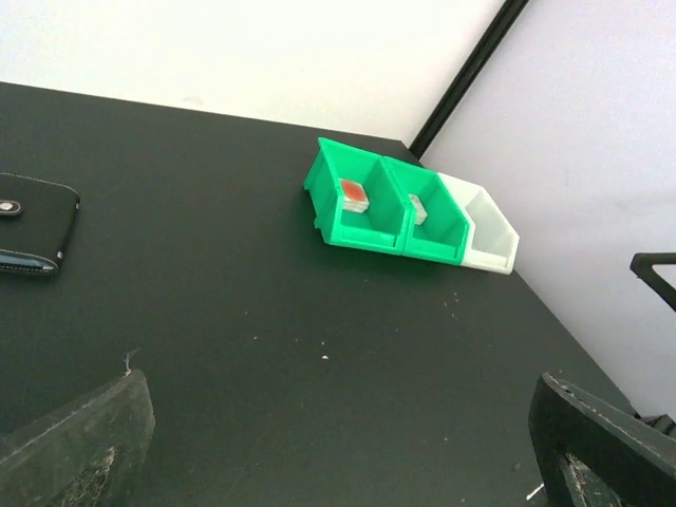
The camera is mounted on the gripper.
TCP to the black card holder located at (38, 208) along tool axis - 30.6 centimetres
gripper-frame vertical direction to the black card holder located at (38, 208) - down
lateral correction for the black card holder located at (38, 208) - left
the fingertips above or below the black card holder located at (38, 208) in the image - below
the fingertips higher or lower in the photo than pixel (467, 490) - higher
